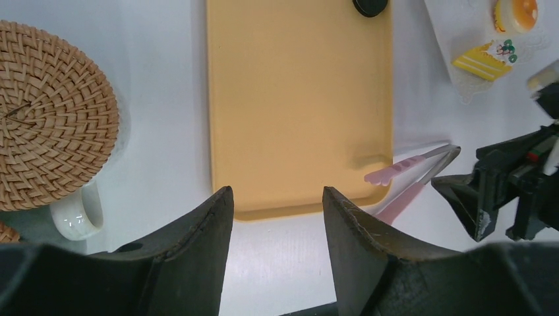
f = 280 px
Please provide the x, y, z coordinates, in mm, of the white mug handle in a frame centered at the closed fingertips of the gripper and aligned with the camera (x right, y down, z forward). (-124, 15, 24)
